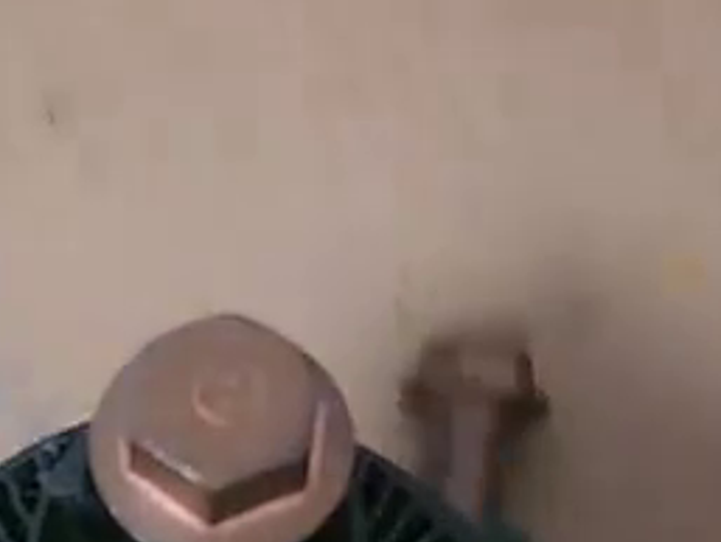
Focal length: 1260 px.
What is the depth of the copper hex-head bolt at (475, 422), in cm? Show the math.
Actual span ≈ 1.8 cm
Opposite edges: (424, 440), (546, 398)
Apparent span = √((546 - 424)² + (440 - 398)²) = 129 px
Distance from the camera = focal length · actual span / apparent span = 1260 · 1.8 / 129 = 17.6 cm
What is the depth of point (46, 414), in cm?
19.8
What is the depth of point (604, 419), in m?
0.182
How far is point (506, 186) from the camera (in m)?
0.201
